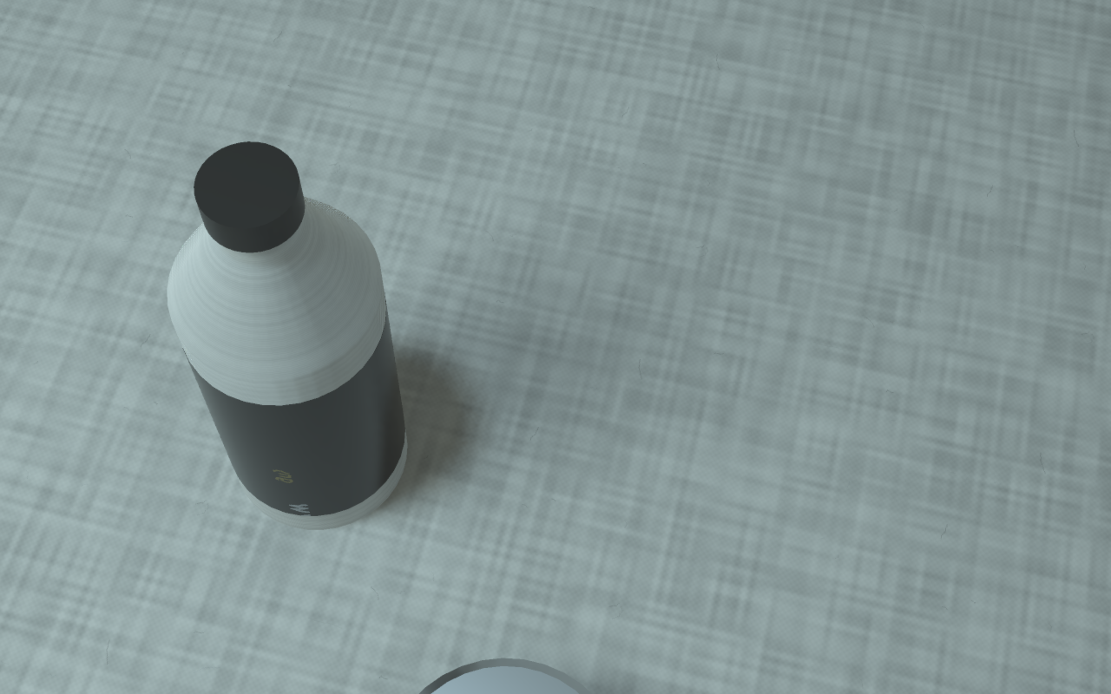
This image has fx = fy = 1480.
Work out whether point (260, 140) or the bottle at (289, 342) is the more distant one. Tell me briefly.
Of point (260, 140) and the bottle at (289, 342), the one farther from the camera is point (260, 140).

Measure the bottle at (289, 342) to point (187, 67), straight line. I need it in millimetres. Tell me briefly.
The actual distance between the bottle at (289, 342) and point (187, 67) is close to 271 mm.

What distance separates point (372, 437) from the camera, in millimetres? Tell me briefly.
From where the picture was taken, point (372, 437) is about 526 mm away.

Measure the straight-line distance from point (522, 392) to point (838, 22). I need it in millimetres. Tell me briefly.
The real-world distance between point (522, 392) and point (838, 22) is approximately 245 mm.

From the camera, how far is point (187, 67), in millimetres? Tell me briefly.
In this image, the depth of point (187, 67) is roughly 675 mm.

Compare the depth of point (838, 22) and point (305, 367). Which is farther? Tell me briefly.
Ranking point (838, 22) and point (305, 367) by depth, the farther comes out as point (838, 22).

Point (260, 140) and point (308, 414): distance, in millimetres? Tell me briefly.
Measured in 3D, the distance from point (260, 140) to point (308, 414) is 214 mm.

Which one is less deep in the scene, point (522, 392) or point (308, 414)? Tell me briefly.
Checking point (522, 392) against point (308, 414), the one with less depth is point (308, 414).

